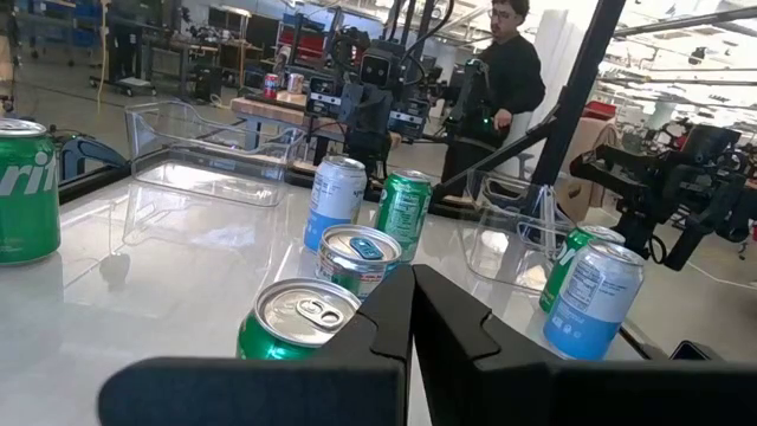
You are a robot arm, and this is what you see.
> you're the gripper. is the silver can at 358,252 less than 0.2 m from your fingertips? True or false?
true
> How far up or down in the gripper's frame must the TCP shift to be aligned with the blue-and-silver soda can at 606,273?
down: 0.125 m
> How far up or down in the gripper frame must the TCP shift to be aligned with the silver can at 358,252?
down: 0.046 m
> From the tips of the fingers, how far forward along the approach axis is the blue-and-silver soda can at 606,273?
roughly 0.237 m
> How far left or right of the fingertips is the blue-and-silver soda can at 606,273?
right: 0.210 m
